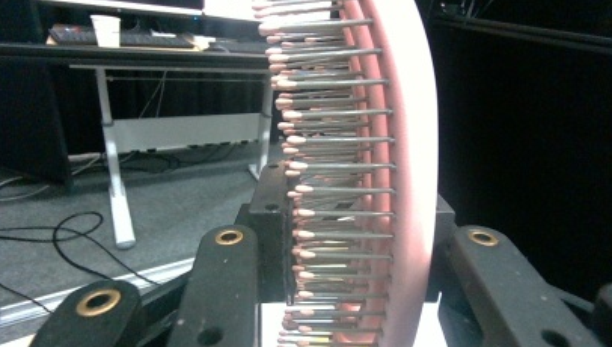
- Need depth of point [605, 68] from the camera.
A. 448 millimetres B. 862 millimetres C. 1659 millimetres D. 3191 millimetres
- B
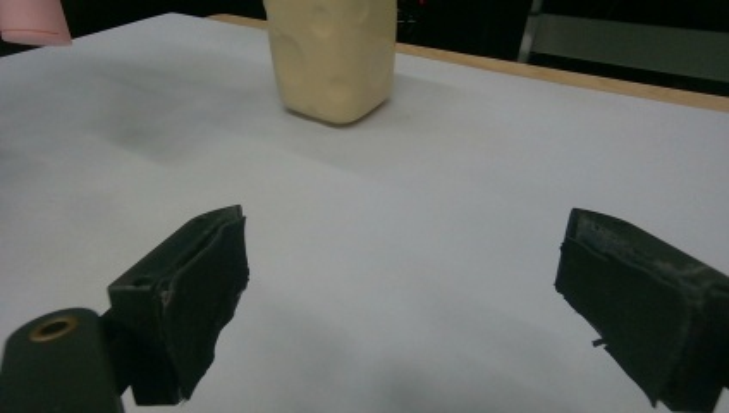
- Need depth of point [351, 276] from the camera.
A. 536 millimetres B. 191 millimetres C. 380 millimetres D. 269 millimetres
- B
